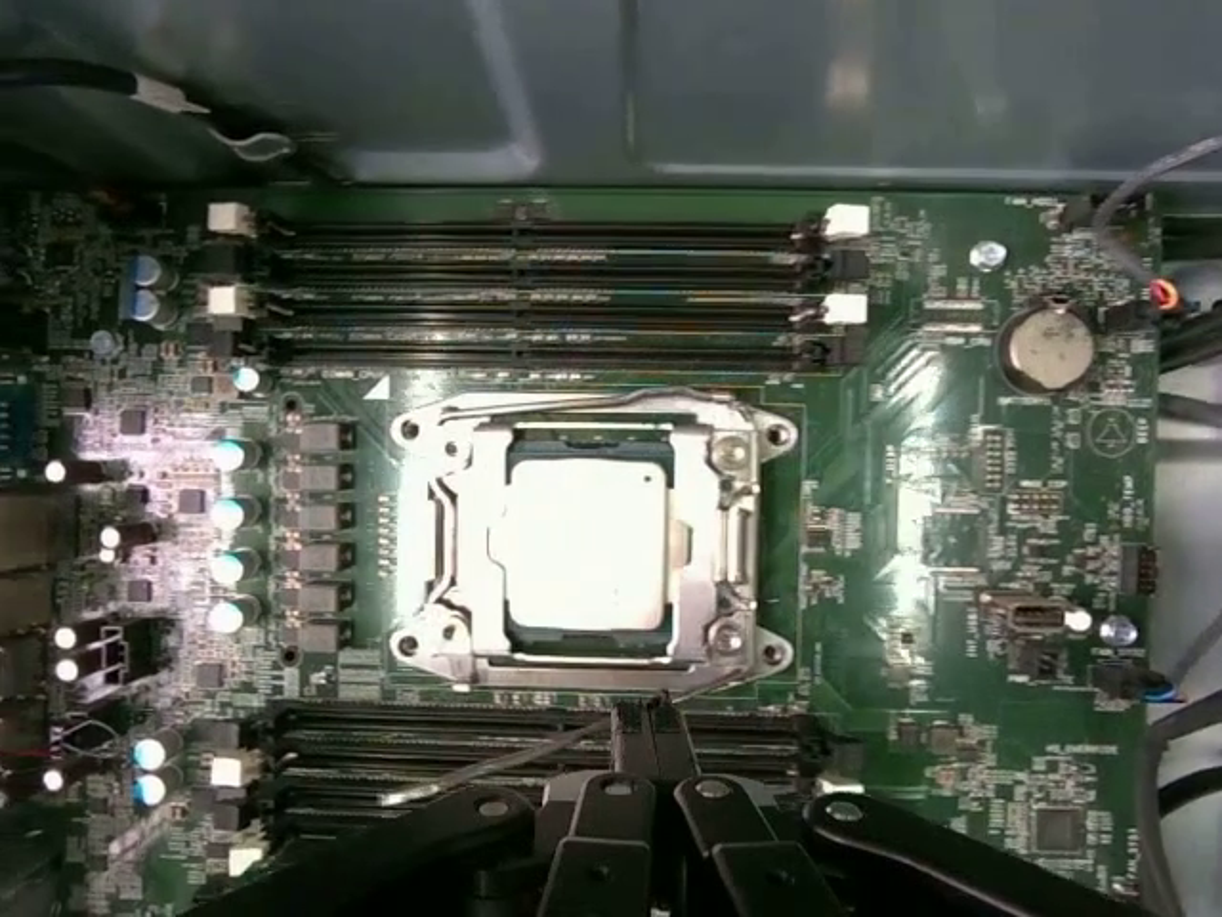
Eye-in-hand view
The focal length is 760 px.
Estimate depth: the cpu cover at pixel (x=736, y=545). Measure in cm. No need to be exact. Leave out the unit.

19

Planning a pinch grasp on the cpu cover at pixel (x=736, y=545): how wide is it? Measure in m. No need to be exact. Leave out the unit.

0.09

